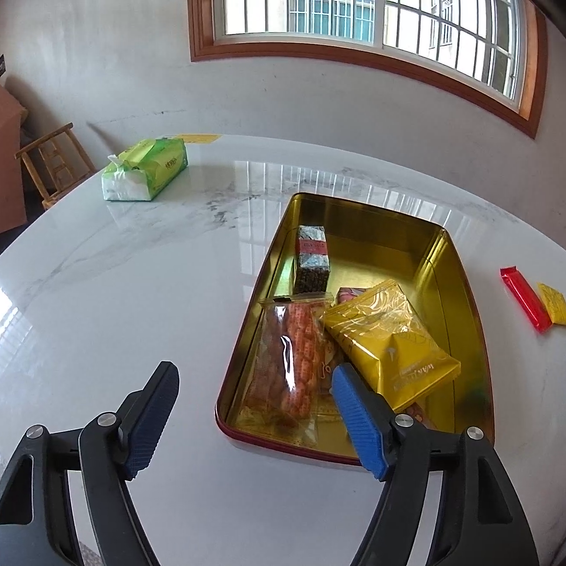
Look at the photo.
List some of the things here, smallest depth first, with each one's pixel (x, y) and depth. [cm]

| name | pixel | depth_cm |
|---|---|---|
| red snack wrapper | [288, 367] | 14.6 |
| yellow snack packet | [379, 330] | 16.1 |
| green tissue pack | [140, 172] | 32.8 |
| wooden chair | [64, 177] | 116.4 |

